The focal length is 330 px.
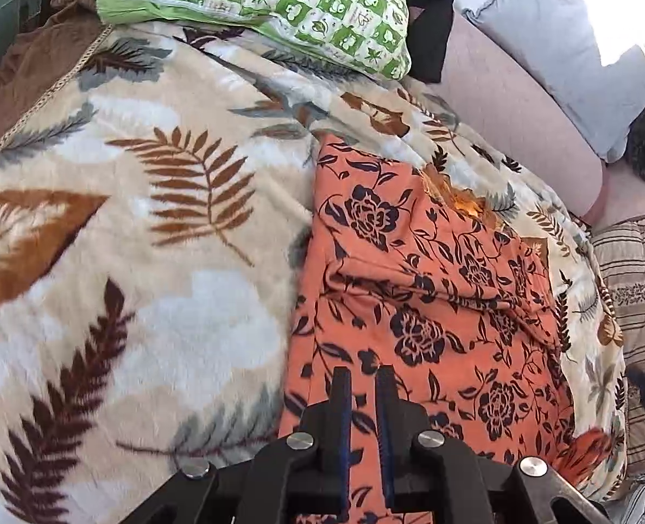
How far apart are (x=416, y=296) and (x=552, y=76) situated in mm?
777

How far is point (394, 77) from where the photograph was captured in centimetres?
51.2

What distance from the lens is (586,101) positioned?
0.638 metres

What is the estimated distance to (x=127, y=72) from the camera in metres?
0.343

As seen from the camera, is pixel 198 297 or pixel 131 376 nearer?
pixel 131 376

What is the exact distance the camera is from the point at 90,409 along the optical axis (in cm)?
18.8

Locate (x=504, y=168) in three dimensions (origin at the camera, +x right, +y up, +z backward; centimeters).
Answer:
(42.1, 23.1, -68.4)

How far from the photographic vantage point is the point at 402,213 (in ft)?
1.326

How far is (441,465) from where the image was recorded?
0.063 m

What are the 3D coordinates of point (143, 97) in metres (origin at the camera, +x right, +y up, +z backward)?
(-0.230, 0.210, -0.340)

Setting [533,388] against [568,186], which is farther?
[568,186]

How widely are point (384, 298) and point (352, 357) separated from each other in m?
0.075

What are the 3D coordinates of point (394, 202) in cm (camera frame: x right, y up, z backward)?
(8.9, 7.6, -40.7)

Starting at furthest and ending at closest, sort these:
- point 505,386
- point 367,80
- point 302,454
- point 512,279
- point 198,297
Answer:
point 367,80 > point 512,279 > point 505,386 > point 198,297 > point 302,454

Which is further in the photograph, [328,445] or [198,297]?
[198,297]

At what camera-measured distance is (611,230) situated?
30.65 inches

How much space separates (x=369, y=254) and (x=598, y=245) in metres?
0.940

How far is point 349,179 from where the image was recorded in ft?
1.265

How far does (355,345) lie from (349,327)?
0.060 ft

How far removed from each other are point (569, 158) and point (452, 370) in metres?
0.747

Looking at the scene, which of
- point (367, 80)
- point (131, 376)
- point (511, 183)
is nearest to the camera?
point (131, 376)

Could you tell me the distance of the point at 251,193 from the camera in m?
0.343

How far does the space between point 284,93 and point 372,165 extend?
17.9 centimetres
